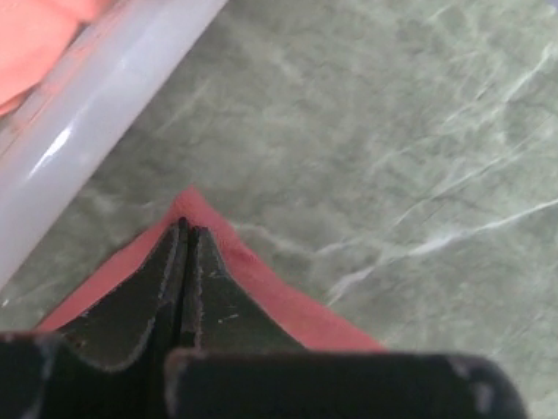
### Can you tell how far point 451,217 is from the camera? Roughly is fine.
251 mm

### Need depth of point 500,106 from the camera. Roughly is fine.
255 mm

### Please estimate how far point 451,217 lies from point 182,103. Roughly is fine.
123 mm

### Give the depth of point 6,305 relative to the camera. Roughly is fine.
193 mm

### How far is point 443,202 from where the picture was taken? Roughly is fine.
249 mm

